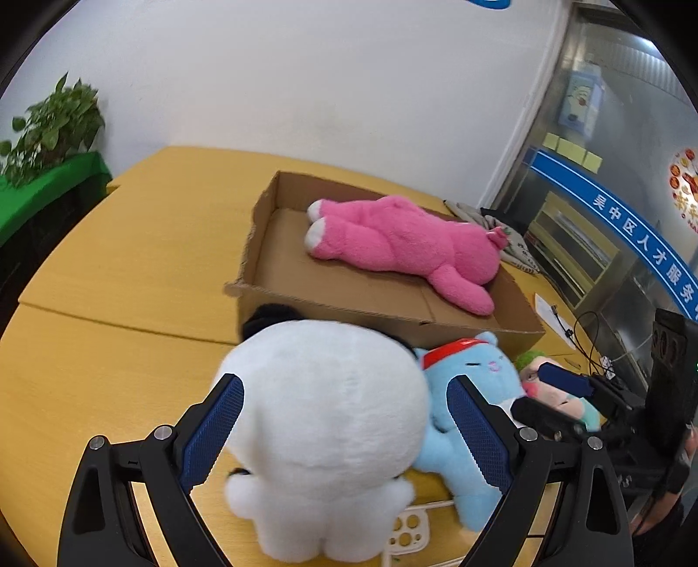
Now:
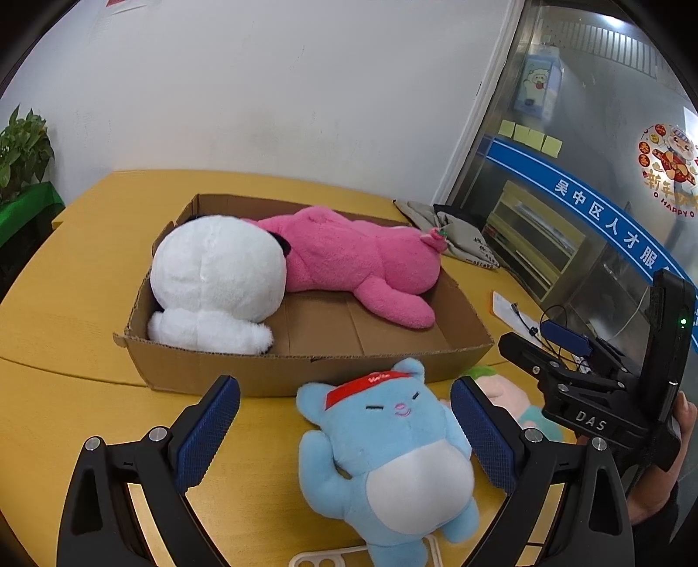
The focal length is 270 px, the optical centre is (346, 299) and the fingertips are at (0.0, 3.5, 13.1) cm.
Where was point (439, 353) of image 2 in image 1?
[508, 332]
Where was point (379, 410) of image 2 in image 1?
[477, 366]
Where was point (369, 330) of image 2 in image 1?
[442, 312]
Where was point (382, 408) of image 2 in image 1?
[479, 364]
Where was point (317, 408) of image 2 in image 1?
[419, 366]
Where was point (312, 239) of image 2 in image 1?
[399, 224]
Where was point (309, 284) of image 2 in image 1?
[392, 265]
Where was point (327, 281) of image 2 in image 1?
[409, 263]
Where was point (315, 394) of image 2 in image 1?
[417, 354]
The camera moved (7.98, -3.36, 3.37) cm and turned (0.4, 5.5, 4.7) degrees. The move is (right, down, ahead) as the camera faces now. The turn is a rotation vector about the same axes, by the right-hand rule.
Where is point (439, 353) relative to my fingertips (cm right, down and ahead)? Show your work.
Match in image 1: (508, 332)
Lens distortion: too large to triangulate
Depth ≈ 29.2 cm
Right of the camera ≈ 10.7 cm
Down from the camera ≈ 6.2 cm
Offset = (right, down, depth) - fingertips = (10.7, 6.2, 29.2) - (0.0, 3.5, 13.1) = (10.7, 2.7, 16.1) cm
If I closed now, would that point be between the fingertips? no
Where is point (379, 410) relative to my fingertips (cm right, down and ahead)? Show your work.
Match in image 1: (477, 366)
Lens distortion: too large to triangulate
Depth ≈ 20.3 cm
Right of the camera ≈ 2.7 cm
Down from the camera ≈ 8.9 cm
Offset = (right, down, depth) - fingertips = (2.7, 8.9, 20.3) - (0.0, 3.5, 13.1) = (2.7, 5.4, 7.2) cm
If I closed now, would that point be between the fingertips? no
